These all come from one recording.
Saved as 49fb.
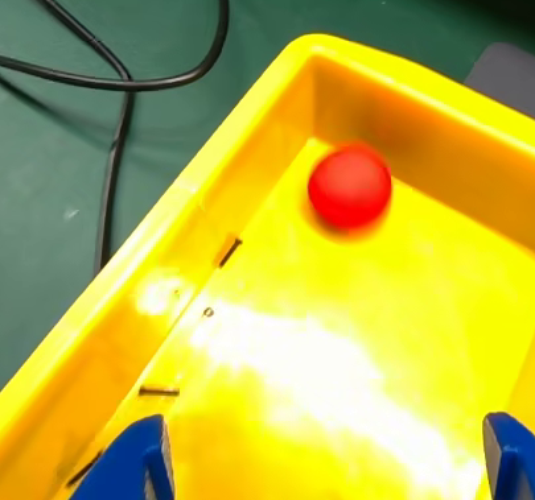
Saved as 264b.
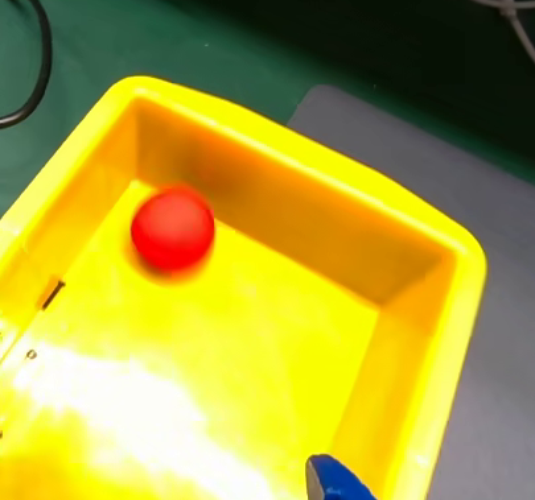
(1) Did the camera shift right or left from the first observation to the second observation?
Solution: right
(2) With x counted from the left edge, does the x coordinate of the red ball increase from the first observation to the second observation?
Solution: no
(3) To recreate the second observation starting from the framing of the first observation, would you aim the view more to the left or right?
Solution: right
